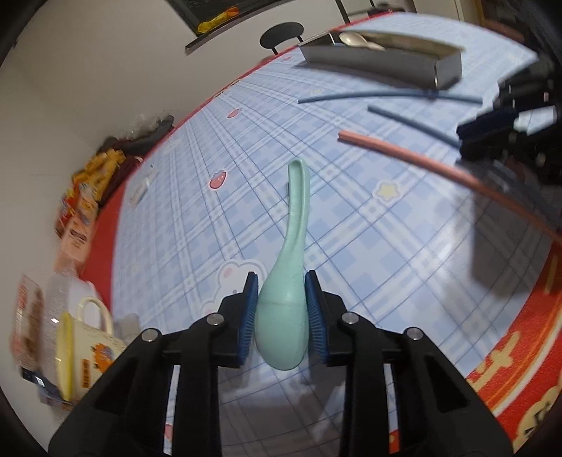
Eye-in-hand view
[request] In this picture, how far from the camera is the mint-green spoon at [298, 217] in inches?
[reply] Looks like 6.0in.
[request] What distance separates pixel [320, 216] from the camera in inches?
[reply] 6.0in from the camera.
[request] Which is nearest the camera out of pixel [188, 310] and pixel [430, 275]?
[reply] Going with pixel [430, 275].
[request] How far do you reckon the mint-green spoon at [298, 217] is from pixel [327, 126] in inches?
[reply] Close to 4.3in.
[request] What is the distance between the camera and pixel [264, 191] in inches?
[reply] That's 7.5in.
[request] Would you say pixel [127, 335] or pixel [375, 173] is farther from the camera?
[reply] Farther: pixel [127, 335]
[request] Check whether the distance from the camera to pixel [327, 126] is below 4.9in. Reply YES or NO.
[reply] NO
